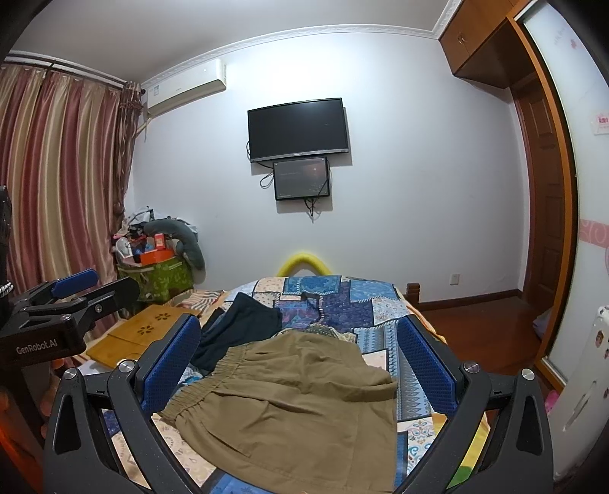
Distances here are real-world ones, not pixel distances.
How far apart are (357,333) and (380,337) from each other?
0.082 meters

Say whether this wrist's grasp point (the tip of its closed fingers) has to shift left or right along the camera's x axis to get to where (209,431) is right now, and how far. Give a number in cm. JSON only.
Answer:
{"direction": "left", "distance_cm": 12.7}

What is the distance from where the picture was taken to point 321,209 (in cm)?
167.9

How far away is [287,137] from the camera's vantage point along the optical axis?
1535 mm

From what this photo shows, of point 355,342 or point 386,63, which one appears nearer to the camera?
point 355,342

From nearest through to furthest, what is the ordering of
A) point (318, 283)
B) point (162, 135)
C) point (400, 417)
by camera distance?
1. point (400, 417)
2. point (318, 283)
3. point (162, 135)

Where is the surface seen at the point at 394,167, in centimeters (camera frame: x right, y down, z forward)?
(69.7, -61.7, 152.8)

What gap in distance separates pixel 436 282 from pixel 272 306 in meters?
1.425

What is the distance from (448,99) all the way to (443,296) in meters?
1.649

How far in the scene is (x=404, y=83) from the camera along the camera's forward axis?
1352 mm

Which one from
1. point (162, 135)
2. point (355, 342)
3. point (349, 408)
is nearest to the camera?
point (349, 408)

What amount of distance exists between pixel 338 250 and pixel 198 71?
1937 mm

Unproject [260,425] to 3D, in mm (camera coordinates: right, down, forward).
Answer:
(-52, 244, 263)

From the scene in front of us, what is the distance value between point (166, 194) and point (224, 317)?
64.67 inches

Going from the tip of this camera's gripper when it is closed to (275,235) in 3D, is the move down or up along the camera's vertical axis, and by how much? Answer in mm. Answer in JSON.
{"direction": "up", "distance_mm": 163}

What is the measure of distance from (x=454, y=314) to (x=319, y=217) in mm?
1365

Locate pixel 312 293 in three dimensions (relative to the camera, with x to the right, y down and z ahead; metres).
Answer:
(0.060, 0.168, 0.951)

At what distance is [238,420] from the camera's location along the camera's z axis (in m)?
0.265

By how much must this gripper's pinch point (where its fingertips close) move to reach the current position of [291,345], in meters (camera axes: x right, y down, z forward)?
(-0.016, 0.193, 0.420)

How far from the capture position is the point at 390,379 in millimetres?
389

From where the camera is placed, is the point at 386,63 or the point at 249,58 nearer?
the point at 386,63

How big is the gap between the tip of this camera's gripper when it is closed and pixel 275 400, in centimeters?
27.4

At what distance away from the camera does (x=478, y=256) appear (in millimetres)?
1550

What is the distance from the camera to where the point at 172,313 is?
95.9 cm

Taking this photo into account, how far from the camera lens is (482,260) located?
154.9cm

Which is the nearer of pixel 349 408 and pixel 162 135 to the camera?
pixel 349 408

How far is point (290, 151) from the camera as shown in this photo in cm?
155.5
